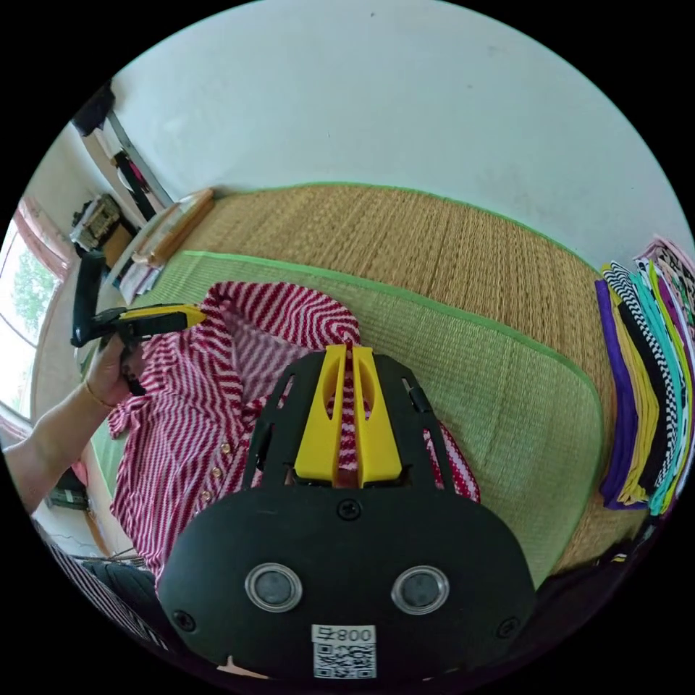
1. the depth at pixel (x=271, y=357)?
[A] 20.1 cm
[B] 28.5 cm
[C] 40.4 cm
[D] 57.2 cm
B
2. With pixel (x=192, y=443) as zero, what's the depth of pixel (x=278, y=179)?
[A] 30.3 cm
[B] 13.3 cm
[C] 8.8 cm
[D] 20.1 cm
D
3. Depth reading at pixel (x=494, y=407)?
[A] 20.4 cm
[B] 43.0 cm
A
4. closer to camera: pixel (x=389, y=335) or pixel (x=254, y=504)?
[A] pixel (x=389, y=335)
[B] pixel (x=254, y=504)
B
